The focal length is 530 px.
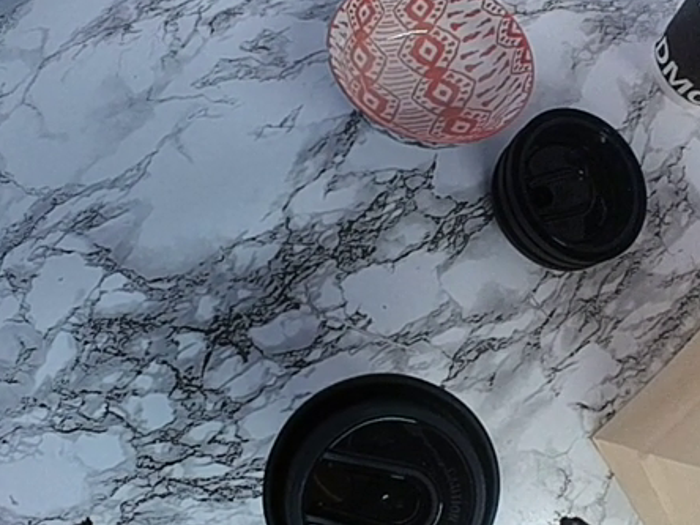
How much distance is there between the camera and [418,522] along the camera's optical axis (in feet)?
0.559

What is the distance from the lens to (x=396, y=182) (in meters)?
0.320

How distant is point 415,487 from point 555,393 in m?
0.163

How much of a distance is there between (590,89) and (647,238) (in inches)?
4.42

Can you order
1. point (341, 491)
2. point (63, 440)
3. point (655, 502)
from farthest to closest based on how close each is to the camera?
point (63, 440) → point (655, 502) → point (341, 491)

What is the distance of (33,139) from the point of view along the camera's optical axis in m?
0.317

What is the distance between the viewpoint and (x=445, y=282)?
1.016ft

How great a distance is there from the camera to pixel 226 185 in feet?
1.034

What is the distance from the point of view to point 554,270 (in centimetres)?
29.5

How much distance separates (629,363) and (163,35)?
0.382 meters

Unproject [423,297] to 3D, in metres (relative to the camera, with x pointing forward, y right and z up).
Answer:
(0.307, 0.043, -0.020)

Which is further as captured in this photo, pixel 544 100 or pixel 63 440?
pixel 544 100

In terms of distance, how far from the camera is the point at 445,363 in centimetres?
30.0

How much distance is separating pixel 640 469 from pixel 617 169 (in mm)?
171

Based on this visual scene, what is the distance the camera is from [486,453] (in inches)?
7.19

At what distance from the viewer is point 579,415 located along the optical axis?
0.977ft

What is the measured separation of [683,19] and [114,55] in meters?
0.396

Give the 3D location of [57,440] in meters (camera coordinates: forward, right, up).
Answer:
(0.280, -0.179, -0.109)

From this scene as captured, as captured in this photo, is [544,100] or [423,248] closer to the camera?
[423,248]

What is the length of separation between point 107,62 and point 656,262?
400mm

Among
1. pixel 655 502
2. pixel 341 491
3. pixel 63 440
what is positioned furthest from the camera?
pixel 63 440

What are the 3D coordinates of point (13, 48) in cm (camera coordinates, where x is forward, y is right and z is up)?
(33.1, -25.6, 16.9)
